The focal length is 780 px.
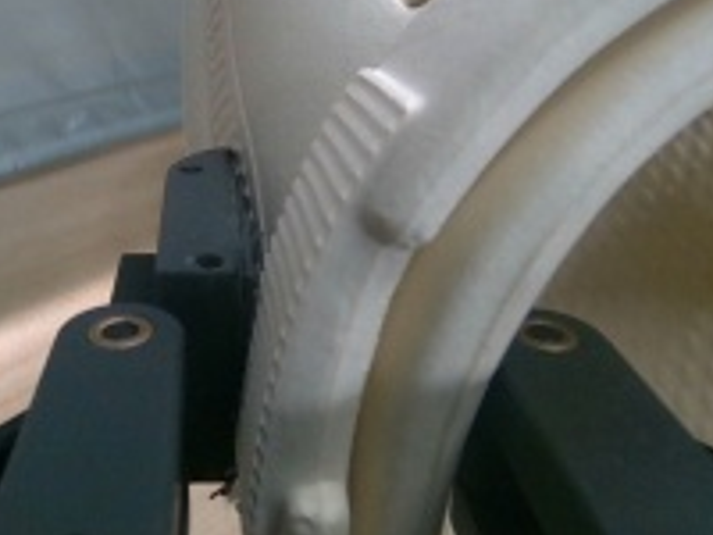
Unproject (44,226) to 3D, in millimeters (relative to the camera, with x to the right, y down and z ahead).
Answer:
(-130, -17, 308)

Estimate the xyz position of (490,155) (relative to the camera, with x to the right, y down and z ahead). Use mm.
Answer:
(11, -9, 67)

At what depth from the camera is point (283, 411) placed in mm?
73

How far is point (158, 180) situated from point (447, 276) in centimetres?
31.0

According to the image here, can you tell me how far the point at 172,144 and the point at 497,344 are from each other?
32.4 cm

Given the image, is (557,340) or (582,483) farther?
(557,340)

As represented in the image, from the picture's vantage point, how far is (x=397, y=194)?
0.07m

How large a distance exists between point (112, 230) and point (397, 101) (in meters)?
0.29

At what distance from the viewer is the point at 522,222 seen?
0.07 metres

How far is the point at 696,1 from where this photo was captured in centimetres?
6.7

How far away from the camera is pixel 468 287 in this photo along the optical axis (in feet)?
0.23

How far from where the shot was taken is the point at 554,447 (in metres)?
0.07

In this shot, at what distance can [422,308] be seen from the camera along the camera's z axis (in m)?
0.07

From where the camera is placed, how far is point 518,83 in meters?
0.07

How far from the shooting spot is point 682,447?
0.07 meters

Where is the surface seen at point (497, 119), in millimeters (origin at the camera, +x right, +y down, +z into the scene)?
(11, -12, 65)

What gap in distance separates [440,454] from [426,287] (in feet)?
0.05

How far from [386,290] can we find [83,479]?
0.100 feet
